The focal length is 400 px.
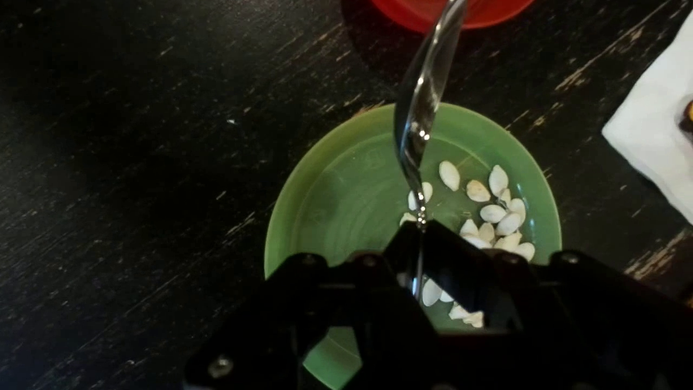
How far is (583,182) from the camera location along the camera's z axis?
278 mm

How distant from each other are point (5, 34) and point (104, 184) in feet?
0.295

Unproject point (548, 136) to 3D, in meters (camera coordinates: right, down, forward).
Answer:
(0.135, -0.042, 0.270)

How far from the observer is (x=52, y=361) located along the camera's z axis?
22.6cm

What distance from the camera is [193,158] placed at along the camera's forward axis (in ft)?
0.755

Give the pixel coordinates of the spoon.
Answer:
(419, 103)

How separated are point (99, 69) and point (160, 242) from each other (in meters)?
0.101

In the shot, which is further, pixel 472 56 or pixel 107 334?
pixel 472 56

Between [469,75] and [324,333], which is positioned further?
[469,75]

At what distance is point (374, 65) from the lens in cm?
24.5

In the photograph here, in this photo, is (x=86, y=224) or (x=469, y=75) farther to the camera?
(x=469, y=75)

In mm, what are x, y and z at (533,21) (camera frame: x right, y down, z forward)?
(121, -115, 262)

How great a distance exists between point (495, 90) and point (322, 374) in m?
0.211

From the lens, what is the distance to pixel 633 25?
0.274 m

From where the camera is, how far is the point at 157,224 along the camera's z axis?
9.03 inches

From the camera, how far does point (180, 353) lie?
9.39 inches

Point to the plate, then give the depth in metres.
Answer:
(347,201), 0.247 metres

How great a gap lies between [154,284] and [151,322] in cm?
2.3

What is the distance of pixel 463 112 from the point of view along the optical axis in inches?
9.56
